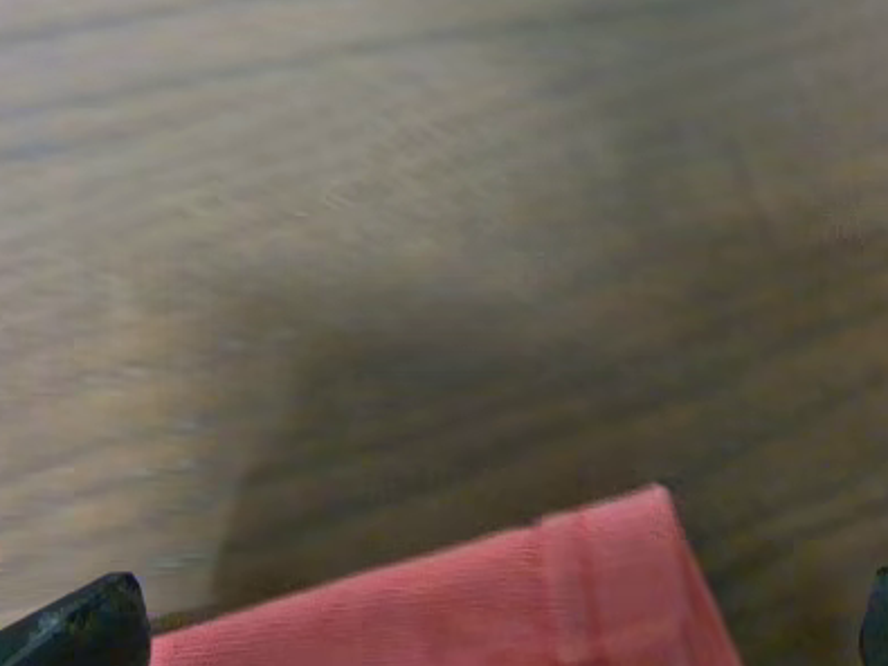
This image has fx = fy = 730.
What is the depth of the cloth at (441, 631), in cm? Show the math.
Physical size ~ 8.2 cm
Opposite edges: (180, 631), (725, 631)
Apparent size = 725 - 180 = 545 px
Distance = focal length * physical size / apparent size = 730 * 8.2 / 545 = 11.0 cm
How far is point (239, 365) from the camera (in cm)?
12.4
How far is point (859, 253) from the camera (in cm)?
12.1
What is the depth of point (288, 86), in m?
0.138
